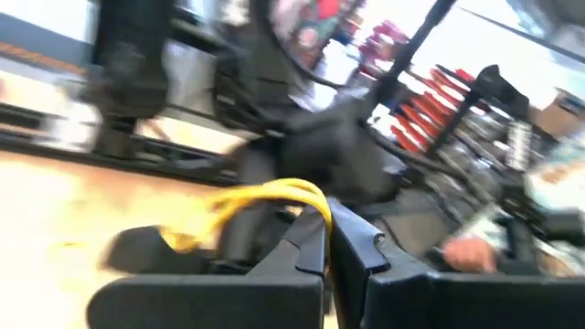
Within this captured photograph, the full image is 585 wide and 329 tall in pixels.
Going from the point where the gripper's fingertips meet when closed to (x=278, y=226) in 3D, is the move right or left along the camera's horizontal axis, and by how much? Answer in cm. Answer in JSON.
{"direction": "left", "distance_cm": 2.3}

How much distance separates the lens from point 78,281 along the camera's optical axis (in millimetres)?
301

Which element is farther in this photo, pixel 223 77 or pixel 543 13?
pixel 543 13

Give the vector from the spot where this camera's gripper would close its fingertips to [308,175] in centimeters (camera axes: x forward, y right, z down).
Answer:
(12.1, 0.0, -1.3)

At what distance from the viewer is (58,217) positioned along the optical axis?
0.339 meters

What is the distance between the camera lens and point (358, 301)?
65mm

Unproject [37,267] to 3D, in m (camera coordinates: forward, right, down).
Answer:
(0.292, -0.257, 0.099)

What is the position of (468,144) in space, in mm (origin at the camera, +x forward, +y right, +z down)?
(3213, 1895, -253)

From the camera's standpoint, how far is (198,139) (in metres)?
0.575

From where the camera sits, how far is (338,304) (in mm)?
83

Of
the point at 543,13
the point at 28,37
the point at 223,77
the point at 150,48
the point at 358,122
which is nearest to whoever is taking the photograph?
the point at 358,122

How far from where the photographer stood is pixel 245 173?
0.251 metres

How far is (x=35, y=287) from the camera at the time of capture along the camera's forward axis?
28.0cm

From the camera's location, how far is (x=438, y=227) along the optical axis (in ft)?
9.942

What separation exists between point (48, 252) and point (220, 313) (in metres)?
0.375

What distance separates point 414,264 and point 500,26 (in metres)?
4.569

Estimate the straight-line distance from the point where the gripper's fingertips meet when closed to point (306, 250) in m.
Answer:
0.042

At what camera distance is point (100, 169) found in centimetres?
41.6

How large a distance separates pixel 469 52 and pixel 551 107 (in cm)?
113.5

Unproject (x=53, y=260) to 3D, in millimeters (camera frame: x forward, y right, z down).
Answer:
(304, -250, 96)

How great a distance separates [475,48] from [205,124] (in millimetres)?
4160

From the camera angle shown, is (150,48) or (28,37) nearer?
(150,48)

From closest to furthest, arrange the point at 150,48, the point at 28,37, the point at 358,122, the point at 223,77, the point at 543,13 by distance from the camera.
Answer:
the point at 358,122, the point at 223,77, the point at 150,48, the point at 28,37, the point at 543,13

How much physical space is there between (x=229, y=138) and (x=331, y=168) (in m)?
0.458

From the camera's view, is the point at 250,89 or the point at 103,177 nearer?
the point at 250,89

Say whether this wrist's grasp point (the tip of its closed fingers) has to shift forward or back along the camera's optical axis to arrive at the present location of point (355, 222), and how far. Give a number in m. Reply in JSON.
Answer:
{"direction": "back", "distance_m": 0.025}

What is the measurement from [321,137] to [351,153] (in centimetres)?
2.6
